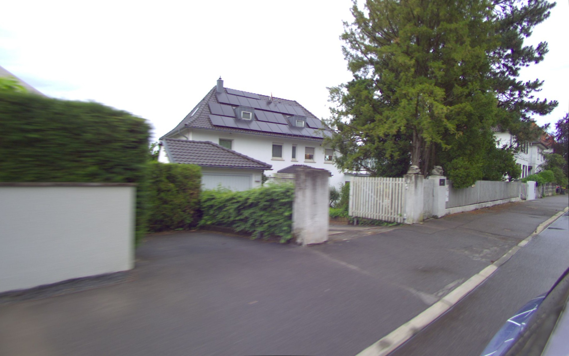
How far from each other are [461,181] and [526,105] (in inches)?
354

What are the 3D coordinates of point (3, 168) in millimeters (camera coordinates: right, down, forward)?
(-3305, -65, 3501)

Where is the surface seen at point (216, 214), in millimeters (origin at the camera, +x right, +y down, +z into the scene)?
(-2035, 1194, 9305)

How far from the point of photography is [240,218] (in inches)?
313

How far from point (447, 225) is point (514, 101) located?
11741mm

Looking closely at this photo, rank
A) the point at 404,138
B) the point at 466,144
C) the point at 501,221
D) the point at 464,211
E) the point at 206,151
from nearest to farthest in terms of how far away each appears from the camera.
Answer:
the point at 501,221
the point at 466,144
the point at 464,211
the point at 404,138
the point at 206,151

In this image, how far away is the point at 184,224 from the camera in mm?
10088

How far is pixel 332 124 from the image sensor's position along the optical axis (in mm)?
12865

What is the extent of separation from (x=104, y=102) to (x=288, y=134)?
2131cm

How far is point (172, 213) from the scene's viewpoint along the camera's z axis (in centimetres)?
951

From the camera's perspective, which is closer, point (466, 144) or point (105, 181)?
point (105, 181)

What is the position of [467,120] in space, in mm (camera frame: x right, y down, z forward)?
(6520, -1799, 10270)

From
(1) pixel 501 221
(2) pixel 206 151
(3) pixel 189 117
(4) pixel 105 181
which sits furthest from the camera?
(3) pixel 189 117

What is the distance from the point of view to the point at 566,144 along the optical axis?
50587mm

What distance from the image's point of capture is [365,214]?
378 inches

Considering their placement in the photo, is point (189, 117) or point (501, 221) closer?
point (501, 221)

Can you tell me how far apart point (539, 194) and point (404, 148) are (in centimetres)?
2498

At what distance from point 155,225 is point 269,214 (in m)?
4.70

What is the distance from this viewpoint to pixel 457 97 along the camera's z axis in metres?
10.3

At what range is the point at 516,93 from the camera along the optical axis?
53.6 feet

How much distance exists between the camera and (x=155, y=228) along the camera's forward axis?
30.8 feet

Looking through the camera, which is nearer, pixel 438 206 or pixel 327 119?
pixel 438 206

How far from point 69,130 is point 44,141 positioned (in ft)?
1.00
